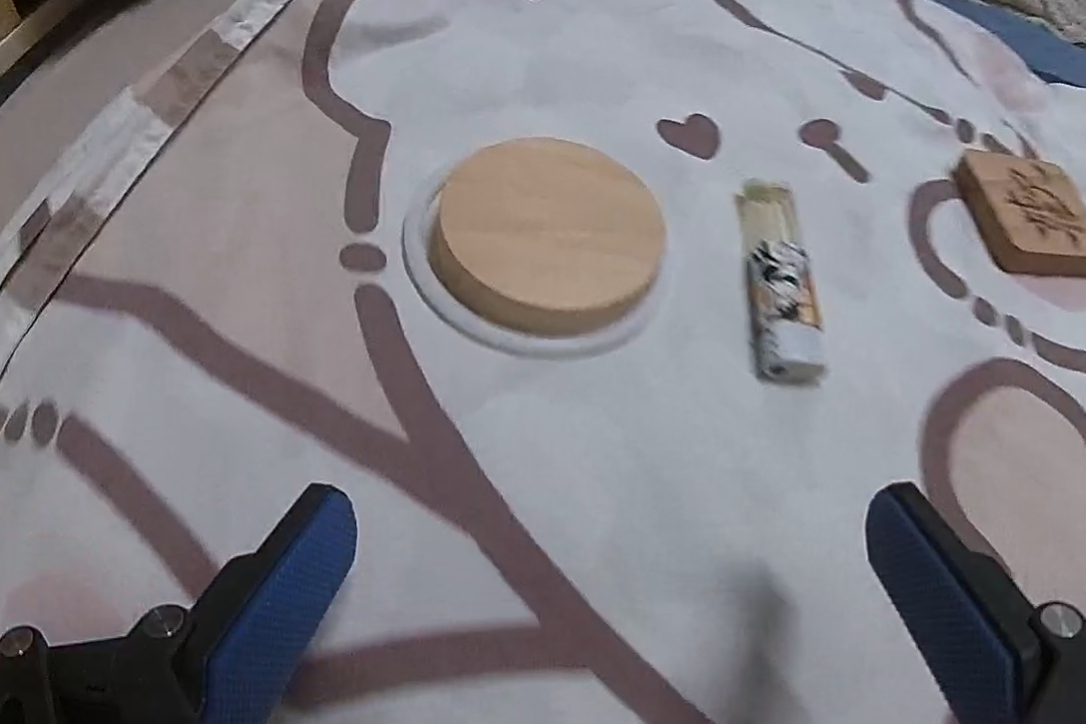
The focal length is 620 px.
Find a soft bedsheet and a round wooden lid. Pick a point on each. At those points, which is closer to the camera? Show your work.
Soft bedsheet: at (614, 672), depth ≈ 11.7 cm
Round wooden lid: at (548, 236), depth ≈ 17.0 cm
Comparison: 11.7 < 17.0
Closer to the camera: soft bedsheet
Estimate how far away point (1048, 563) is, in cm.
14.4
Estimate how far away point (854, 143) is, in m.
0.239
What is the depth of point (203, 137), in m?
0.165
